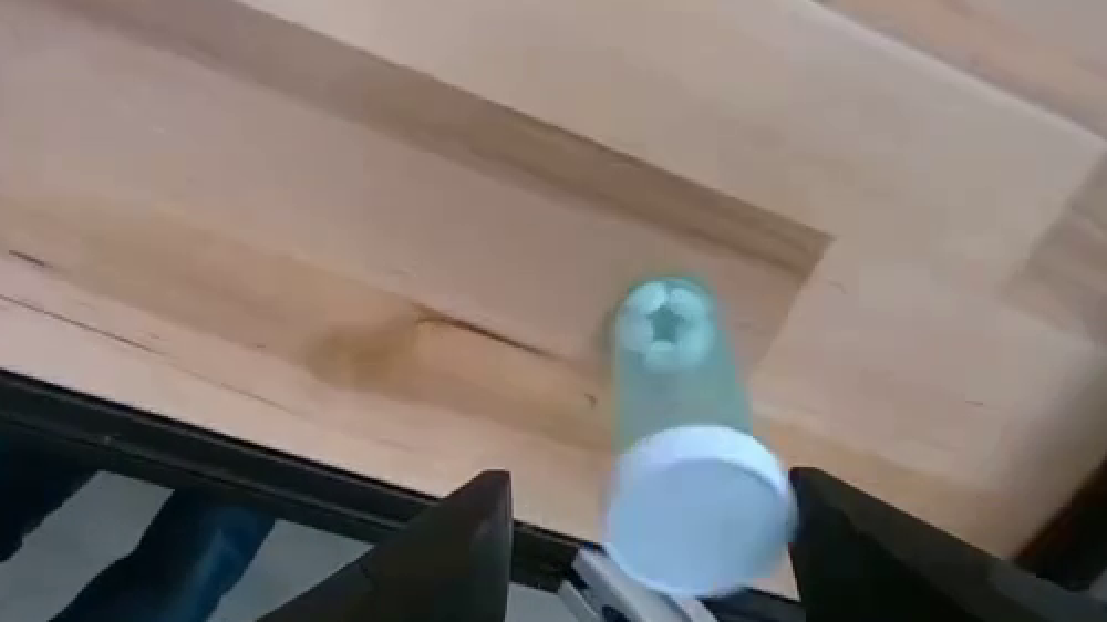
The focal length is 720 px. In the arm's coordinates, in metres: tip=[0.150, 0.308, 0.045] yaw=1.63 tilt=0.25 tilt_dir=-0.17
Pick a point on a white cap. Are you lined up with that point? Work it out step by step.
White cap: at (698, 508)
Going straight down, the gripper lands at: (659, 495)
Gap right in the image ≈ 0.004 m
Gap up in the image ≈ 0.008 m
Image right, in the arm's axes = (cos(yaw), sin(yaw)) = (cos(1.63), sin(1.63)) = (-0.059, 0.998)
Image up, in the arm's axes = (-sin(yaw), cos(yaw)) = (-0.998, -0.059)
Move = gap right · image right + gap up · image up = 0.004 · (-0.059, 0.998) + 0.008 · (-0.998, -0.059) = (-0.008, 0.004) m
New position = tip + move = (0.150, 0.308) + (-0.008, 0.004) = (0.142, 0.312) m
Distance to move = √((-0.008)² + 0.004²) = 0.009 m
Lined up (within 0.02 m)? 0.009 < 0.02, so yes
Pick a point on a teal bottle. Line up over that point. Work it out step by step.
Teal bottle: at (669, 361)
Going straight down, the gripper lands at: (659, 495)
Gap right in the image ≈ 0.002 m
Gap up in the image ≈ 0.007 m
Image right, in the arm's axes = (cos(yaw), sin(yaw)) = (cos(1.63), sin(1.63)) = (-0.059, 0.998)
Image up, in the arm's axes = (-sin(yaw), cos(yaw)) = (-0.998, -0.059)
Move = gap right · image right + gap up · image up = 0.002 · (-0.059, 0.998) + 0.007 · (-0.998, -0.059) = (-0.007, 0.002) m
New position = tip + move = (0.150, 0.308) + (-0.007, 0.002) = (0.143, 0.310) m
Distance to move = √((-0.007)² + 0.002²) = 0.007 m
Lined up to begin with (within 0.02 m)? 0.007 < 0.02, so yes
